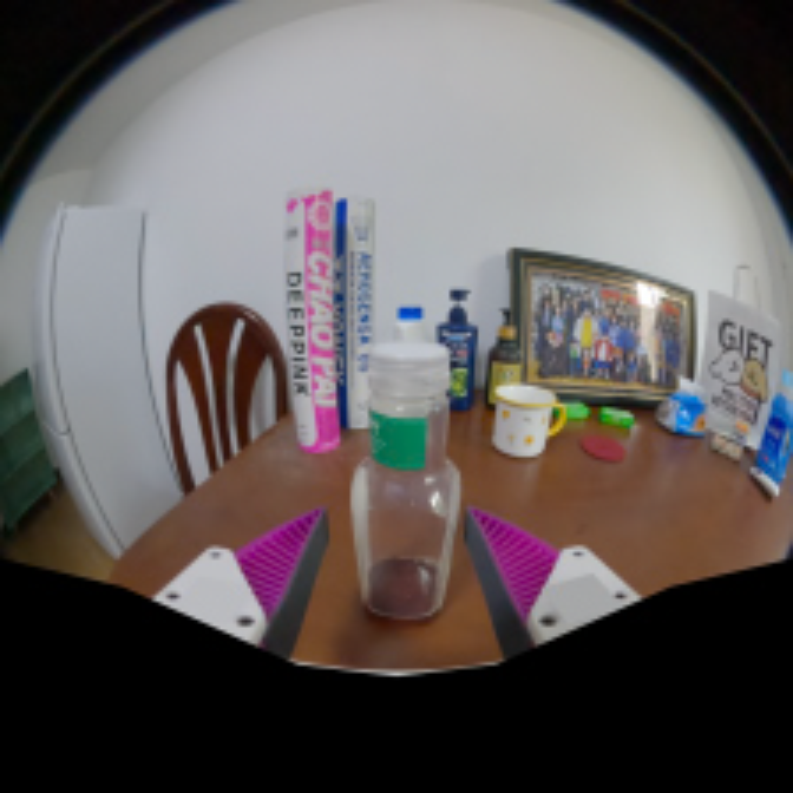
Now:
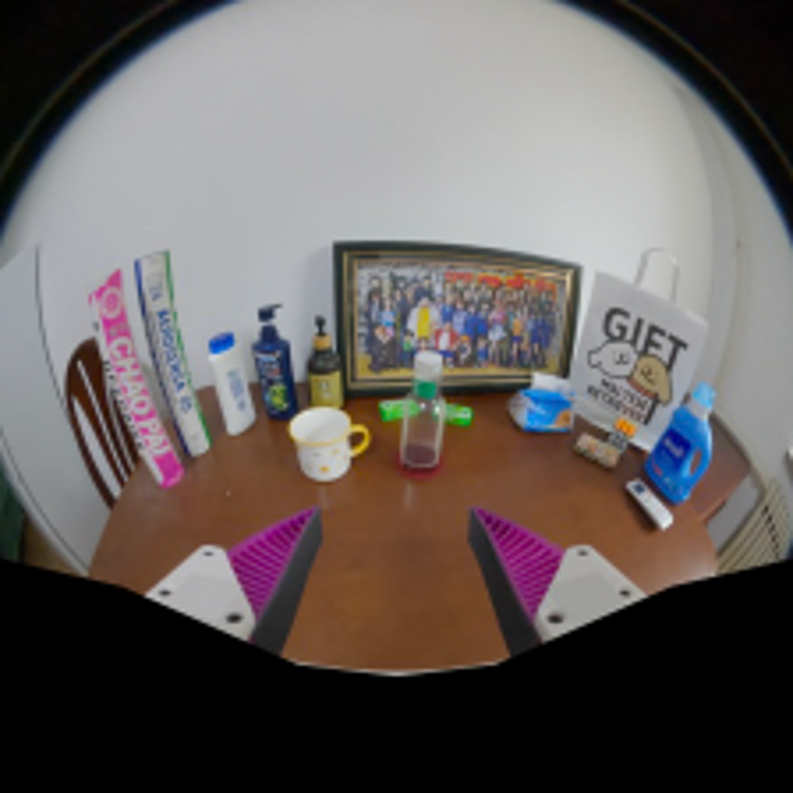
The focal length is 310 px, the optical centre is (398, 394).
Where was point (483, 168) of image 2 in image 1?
[614, 203]
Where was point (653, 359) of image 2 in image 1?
[754, 362]
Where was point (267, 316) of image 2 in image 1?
[459, 297]
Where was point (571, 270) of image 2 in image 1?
[688, 295]
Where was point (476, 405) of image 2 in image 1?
[633, 412]
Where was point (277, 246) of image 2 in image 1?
[452, 248]
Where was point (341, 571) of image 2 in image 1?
[570, 534]
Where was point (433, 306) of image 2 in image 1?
[593, 318]
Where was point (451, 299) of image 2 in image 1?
[607, 313]
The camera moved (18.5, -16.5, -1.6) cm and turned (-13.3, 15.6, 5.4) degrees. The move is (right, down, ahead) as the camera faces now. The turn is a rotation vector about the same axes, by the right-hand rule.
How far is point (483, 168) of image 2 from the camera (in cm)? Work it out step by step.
In image 1: (614, 203)
Lens distortion: too large to triangulate
Depth ≈ 55.4 cm
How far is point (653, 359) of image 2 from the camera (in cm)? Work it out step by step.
In image 1: (754, 362)
Lens distortion: too large to triangulate
Depth ≈ 48.1 cm
